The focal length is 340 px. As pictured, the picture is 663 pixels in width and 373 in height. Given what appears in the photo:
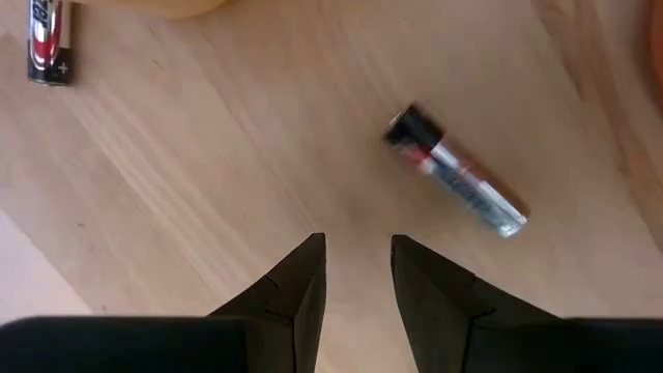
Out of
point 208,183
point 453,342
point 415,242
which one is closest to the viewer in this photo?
point 453,342

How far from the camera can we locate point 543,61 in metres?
0.10

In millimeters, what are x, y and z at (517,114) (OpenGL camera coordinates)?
(57, 23, -104)

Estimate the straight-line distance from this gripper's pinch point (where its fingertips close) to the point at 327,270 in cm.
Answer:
1.9

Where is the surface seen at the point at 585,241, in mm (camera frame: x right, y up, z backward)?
(84, -17, -111)

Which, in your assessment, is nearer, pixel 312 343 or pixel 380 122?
pixel 312 343

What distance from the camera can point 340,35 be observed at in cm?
10.2

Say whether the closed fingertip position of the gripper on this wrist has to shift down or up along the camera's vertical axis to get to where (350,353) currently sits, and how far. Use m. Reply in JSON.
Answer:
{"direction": "down", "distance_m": 0.043}

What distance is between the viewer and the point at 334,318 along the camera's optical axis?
12.5 centimetres

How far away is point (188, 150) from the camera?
0.375 ft

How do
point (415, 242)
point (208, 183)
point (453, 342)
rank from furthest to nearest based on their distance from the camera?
1. point (208, 183)
2. point (415, 242)
3. point (453, 342)

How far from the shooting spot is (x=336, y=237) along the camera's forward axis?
4.62 inches

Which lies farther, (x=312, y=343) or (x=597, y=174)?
(x=597, y=174)

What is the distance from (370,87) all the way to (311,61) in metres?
0.02

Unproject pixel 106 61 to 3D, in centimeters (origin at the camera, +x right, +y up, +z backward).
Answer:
(-7.5, 4.2, -10.9)

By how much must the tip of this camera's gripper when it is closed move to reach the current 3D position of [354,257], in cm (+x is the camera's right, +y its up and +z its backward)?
(-0.3, -0.5, -0.9)

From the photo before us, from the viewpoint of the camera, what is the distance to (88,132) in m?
0.12

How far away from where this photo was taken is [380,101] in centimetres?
10.6

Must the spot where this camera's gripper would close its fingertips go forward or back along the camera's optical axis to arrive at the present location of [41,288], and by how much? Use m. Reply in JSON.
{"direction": "forward", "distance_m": 0.022}

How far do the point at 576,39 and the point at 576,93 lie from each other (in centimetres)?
1.5

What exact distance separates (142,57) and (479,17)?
106 mm

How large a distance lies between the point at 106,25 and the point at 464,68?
114 mm

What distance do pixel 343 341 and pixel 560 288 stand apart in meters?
0.08

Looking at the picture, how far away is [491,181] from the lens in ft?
0.35

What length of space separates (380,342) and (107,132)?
12.4 centimetres

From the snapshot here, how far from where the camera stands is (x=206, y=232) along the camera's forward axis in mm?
121

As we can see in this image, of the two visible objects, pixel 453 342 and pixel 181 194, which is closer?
pixel 453 342
